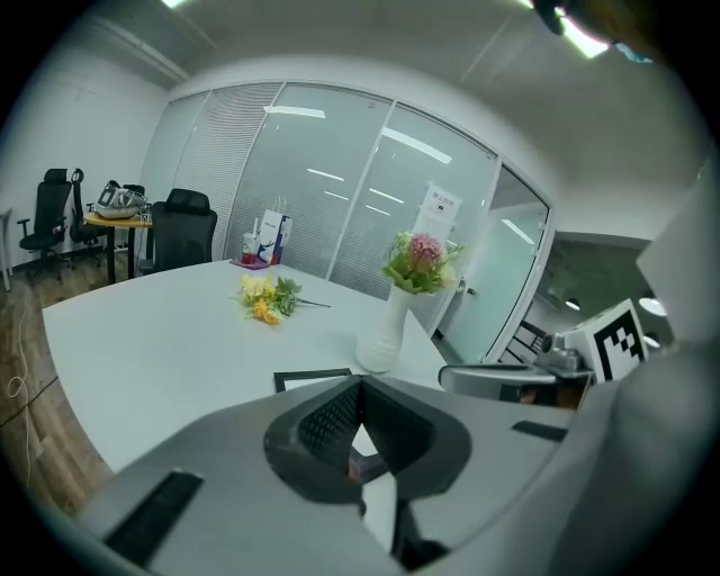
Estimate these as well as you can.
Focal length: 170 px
(1) What's the depth of the spot at (369, 224) in this frame?
Solution: 4.3ft
(2) How far into the scene is the spot at (457, 332), counting from the camera?
Solution: 7.1ft
(3) What's the z-distance of the spot at (456, 170) from the camera?
Solution: 3.8ft
(4) Please compare the spot at (343, 192) and the spot at (215, 401) and say which is nearer to the camera.
Solution: the spot at (215, 401)
(5) depth from camera for the spot at (374, 221)
Solution: 4.3ft
(6) Give the depth of the spot at (338, 255) relative to the camera.
Solution: 4.5ft
